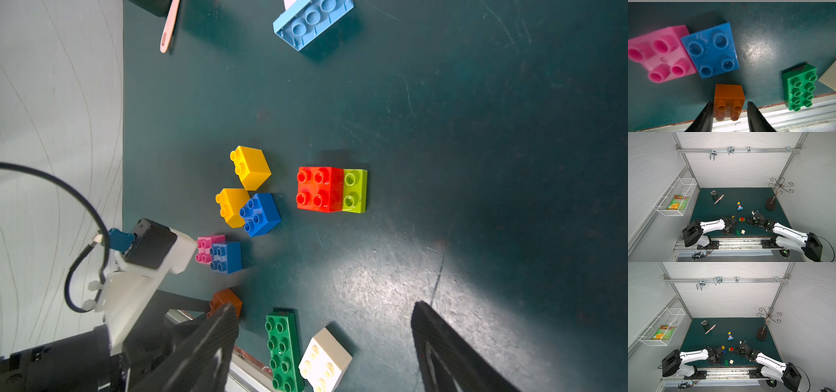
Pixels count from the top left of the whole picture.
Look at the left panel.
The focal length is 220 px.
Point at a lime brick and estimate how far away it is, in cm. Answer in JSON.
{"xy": [356, 190], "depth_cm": 17.4}
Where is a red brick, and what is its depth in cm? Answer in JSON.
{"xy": [318, 189], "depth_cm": 17.7}
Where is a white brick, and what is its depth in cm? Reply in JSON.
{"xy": [325, 363], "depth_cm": 17.5}
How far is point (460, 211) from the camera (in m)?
0.14
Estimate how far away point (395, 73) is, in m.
0.17
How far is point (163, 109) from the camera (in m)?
0.40
